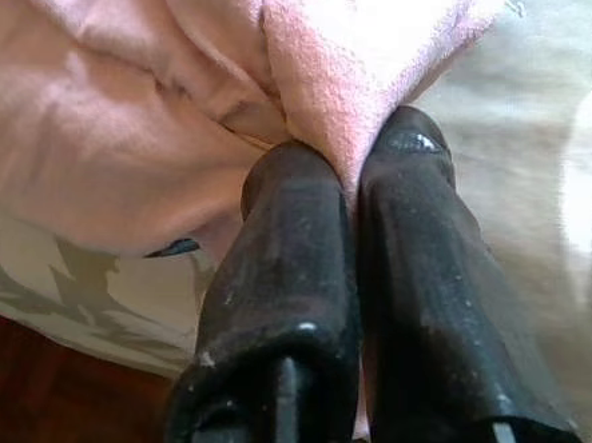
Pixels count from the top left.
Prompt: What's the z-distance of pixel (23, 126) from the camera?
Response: It's roughly 5.0 in from the lens.

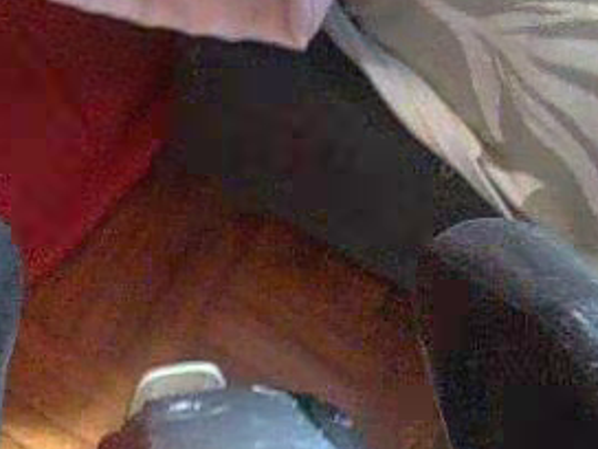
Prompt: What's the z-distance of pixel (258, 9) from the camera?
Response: It's roughly 13.1 in from the lens.

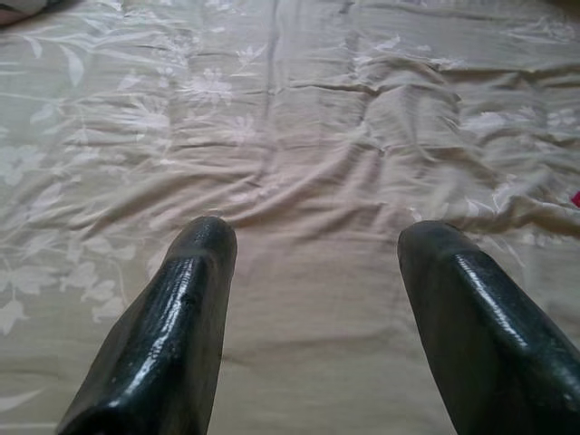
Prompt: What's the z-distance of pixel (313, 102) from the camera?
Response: It's roughly 21.9 in from the lens.

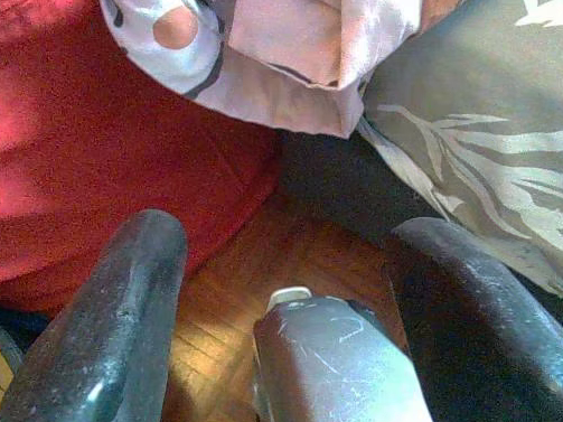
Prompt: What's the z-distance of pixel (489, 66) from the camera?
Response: It's roughly 11.7 in from the lens.

